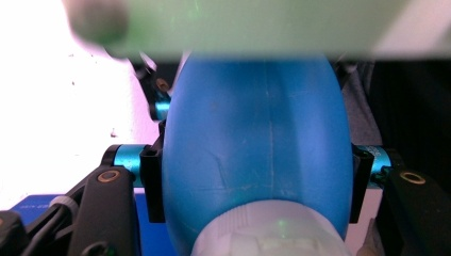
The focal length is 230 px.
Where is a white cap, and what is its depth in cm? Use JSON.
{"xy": [278, 227], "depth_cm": 5.3}
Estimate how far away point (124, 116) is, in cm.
28.7
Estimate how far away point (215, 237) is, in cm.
5.5
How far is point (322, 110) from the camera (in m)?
0.068
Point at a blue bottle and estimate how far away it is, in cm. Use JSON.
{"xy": [257, 141], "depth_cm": 6.5}
